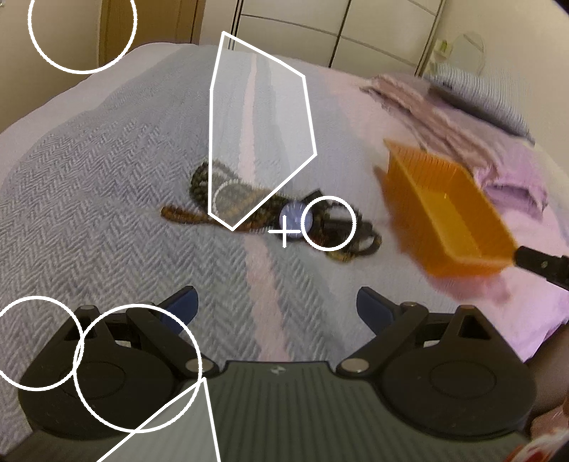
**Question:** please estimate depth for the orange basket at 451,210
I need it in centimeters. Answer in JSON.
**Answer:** {"answer_cm": 43}

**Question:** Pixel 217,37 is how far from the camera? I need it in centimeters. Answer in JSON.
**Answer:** {"answer_cm": 169}

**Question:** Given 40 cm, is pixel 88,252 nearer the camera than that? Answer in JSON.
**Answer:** {"answer": true}

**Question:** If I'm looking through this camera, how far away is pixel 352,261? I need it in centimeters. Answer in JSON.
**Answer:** {"answer_cm": 28}

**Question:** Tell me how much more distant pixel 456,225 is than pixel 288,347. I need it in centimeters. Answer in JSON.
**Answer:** {"answer_cm": 22}

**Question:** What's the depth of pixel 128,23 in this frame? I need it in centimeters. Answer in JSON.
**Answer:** {"answer_cm": 140}

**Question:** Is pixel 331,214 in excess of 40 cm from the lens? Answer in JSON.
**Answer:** {"answer": false}

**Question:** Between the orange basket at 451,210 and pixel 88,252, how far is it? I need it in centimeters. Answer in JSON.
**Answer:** {"answer_cm": 55}

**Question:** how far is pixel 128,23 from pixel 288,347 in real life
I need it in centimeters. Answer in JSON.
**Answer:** {"answer_cm": 243}

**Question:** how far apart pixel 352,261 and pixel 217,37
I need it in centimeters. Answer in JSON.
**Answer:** {"answer_cm": 216}

